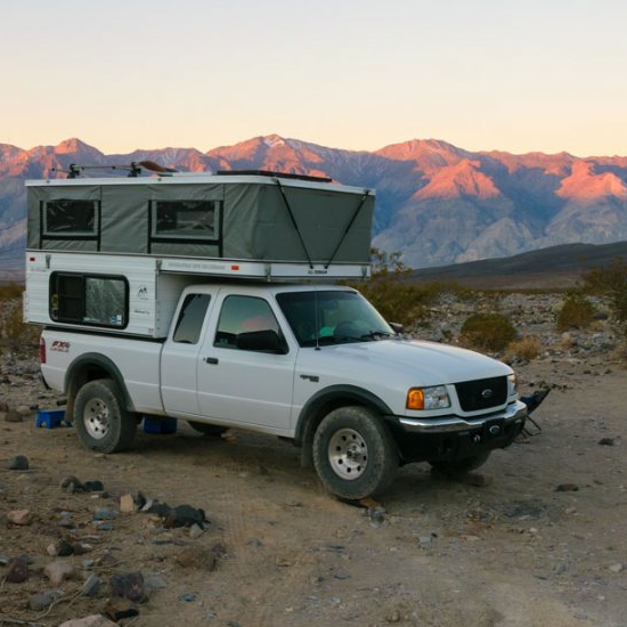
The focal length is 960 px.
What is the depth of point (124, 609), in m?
6.094
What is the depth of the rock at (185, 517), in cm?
791.6
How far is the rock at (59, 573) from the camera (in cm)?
661.3
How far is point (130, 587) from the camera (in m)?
6.363
